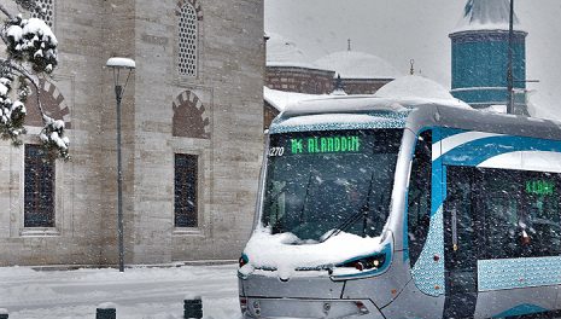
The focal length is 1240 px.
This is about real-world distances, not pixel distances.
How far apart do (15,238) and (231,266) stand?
729cm

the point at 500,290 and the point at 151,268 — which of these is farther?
the point at 151,268

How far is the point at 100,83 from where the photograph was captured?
37948 mm

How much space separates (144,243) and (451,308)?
77.7 ft

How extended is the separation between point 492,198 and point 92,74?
2368 centimetres

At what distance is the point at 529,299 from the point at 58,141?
12.9 metres

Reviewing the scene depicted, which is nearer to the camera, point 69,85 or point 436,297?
point 436,297

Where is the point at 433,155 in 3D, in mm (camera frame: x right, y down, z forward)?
(1799, -50, 14553)

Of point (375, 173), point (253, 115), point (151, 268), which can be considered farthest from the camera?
point (253, 115)

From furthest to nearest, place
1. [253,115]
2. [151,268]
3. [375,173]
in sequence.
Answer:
[253,115] → [151,268] → [375,173]

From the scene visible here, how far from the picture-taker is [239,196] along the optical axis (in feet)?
140

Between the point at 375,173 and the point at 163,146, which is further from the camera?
the point at 163,146

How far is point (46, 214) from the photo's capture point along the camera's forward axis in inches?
1426

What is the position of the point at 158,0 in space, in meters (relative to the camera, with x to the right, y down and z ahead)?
(-3.71, -4.83, 38.08)

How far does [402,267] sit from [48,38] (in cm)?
1331

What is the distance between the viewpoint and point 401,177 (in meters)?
14.0

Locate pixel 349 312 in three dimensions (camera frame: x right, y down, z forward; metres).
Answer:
(0.74, 1.64, 13.35)

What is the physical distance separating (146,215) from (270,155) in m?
23.0

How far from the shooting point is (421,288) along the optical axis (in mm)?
13993

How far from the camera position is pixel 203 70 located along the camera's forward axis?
1638 inches

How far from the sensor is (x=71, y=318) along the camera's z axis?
15742 mm

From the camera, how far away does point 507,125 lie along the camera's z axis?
651 inches

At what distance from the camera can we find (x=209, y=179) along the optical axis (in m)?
41.5
